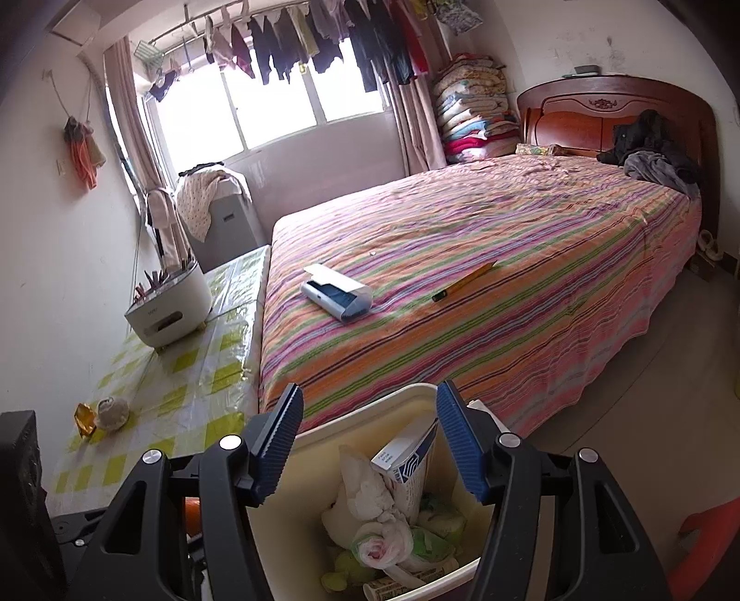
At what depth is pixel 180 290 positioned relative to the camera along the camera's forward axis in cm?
46.9

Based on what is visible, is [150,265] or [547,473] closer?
[547,473]

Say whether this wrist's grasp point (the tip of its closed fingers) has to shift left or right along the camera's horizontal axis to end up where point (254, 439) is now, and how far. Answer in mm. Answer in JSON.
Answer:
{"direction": "left", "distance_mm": 39}

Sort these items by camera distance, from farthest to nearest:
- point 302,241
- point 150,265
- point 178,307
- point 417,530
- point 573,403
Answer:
point 150,265 > point 302,241 > point 573,403 > point 178,307 > point 417,530

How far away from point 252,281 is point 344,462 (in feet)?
1.888

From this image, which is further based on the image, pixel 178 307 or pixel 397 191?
pixel 397 191

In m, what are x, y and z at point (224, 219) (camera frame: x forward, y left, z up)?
(1.877, 1.109, 0.718)

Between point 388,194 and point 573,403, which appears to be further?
point 388,194

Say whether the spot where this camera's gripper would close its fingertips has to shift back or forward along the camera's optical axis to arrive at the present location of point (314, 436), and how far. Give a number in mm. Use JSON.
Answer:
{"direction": "forward", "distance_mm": 102}

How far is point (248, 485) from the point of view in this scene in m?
0.062

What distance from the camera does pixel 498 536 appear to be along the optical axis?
4.2 cm

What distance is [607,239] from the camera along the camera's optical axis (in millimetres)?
408

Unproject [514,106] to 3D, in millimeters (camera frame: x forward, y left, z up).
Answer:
(1767, -1280, 1835)

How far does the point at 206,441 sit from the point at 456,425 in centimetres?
29.2

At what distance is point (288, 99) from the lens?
81.58 inches

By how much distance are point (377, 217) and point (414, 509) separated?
74.9 cm

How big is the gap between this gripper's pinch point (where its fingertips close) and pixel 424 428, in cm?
13.1

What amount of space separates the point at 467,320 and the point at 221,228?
2099 mm

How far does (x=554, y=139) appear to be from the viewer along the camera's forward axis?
1.449 m

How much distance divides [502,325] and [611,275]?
0.315 metres

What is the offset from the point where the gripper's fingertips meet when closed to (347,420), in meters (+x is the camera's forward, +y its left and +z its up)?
(0.108, 0.021, -0.057)

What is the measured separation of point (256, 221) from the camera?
86.08 inches

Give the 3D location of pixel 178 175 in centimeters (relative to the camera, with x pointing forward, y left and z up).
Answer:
(171.2, 154.5, 112.2)

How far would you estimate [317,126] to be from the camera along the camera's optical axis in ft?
7.410

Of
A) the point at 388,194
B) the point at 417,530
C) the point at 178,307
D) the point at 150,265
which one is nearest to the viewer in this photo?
the point at 417,530

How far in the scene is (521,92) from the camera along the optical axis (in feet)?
5.321

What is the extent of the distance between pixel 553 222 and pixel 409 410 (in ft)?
1.656
